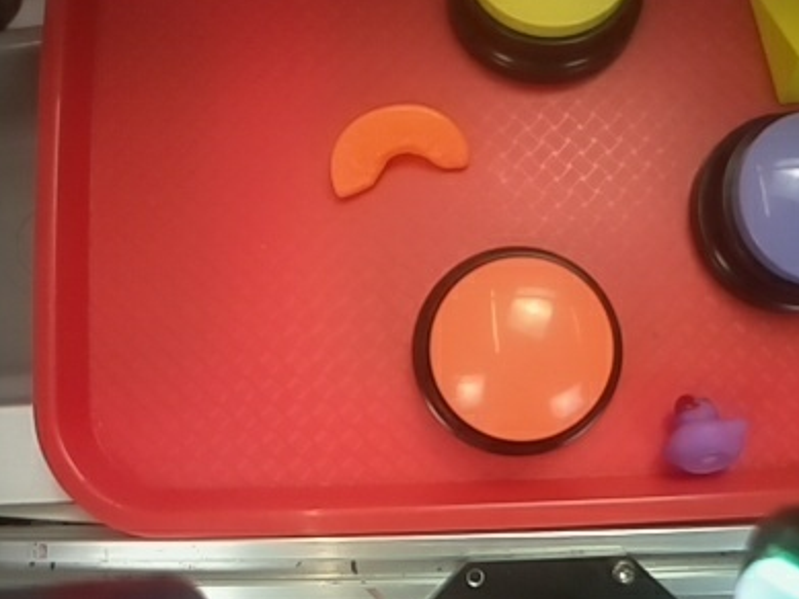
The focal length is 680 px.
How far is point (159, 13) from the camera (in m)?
0.30
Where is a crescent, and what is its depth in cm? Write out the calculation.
Position in the image: (397, 148)
Endpoints: (332, 161), (457, 129)
Span in the image = √((457 − 332)² + (161 − 129)²) = 129 px
Physical span ≈ 5.5 cm
Depth = focal length × physical span / span in the image = 680 × 5.5 / 129 = 29.0 cm
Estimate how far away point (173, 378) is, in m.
0.29
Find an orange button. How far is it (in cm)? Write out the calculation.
Position in the image: (518, 351)
Endpoints: (444, 277), (591, 424)
Span in the image = √((591 − 444)² + (424 − 277)²) = 208 px
Physical span ≈ 8.3 cm
Depth = focal length × physical span / span in the image = 680 × 8.3 / 208 = 27.1 cm
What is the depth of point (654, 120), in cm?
30.2
